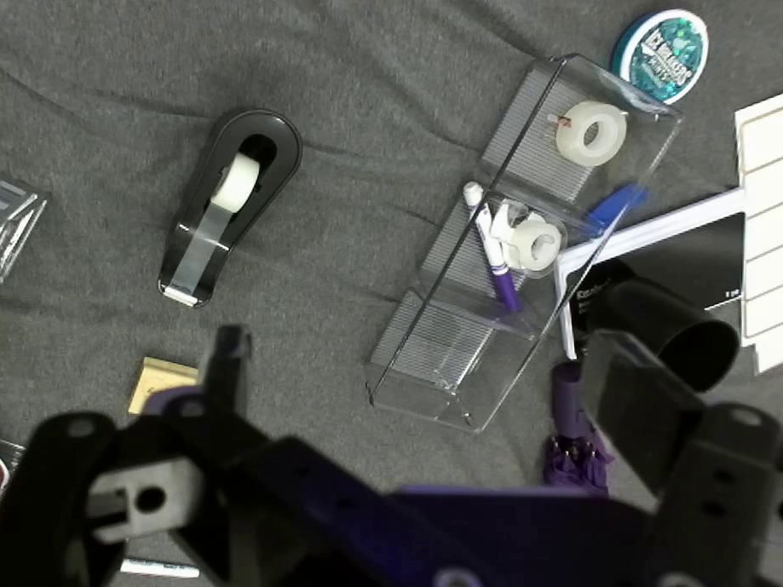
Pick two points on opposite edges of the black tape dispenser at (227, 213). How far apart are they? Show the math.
Real span ≈ 16.2 cm
Edges: (188, 305), (271, 112)
Span in the image = √((271 - 188)² + (305 - 112)²) = 210 px
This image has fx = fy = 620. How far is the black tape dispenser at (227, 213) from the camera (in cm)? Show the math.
Distance from the camera = focal length × real span / span in the image = 620 × 16.2 / 210 = 47.8 cm
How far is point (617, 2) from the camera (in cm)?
51.8
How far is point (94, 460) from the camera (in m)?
0.099
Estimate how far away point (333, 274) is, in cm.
58.3
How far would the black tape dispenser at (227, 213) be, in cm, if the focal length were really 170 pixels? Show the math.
Distance from the camera = focal length × real span / span in the image = 170 × 16.2 / 210 = 13.1 cm
